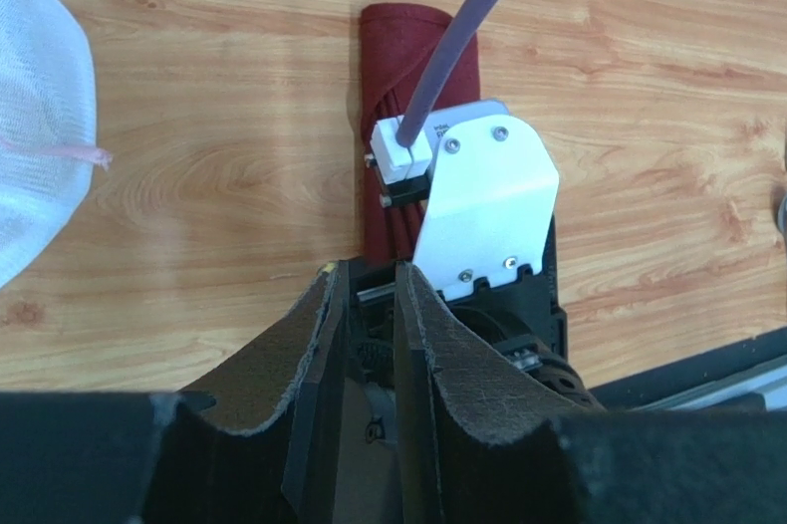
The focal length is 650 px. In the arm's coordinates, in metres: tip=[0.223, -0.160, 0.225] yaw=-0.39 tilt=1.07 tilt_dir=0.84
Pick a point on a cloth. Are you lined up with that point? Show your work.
Cloth: pixel (402, 26)
Where the gripper would land if lowered vertically: (154, 265)
Gap right in the picture ≈ 0.140 m
Gap up in the picture ≈ 0.149 m
Picture right, in the arm's axes = (cos(yaw), sin(yaw)) = (cos(-0.39), sin(-0.39)) = (0.925, -0.380)
Picture up, in the arm's axes = (-sin(yaw), cos(yaw)) = (0.380, 0.925)
Move = gap right · picture right + gap up · picture up = 0.140 · (0.925, -0.380) + 0.149 · (0.380, 0.925) = (0.186, 0.085) m
New position = tip + move = (0.223, -0.160) + (0.186, 0.085) = (0.409, -0.075) m
Length of the move = √(0.186² + 0.085²) = 0.205 m
Lined up (within 0.02 m)? 0.205 ≥ 0.02, so no
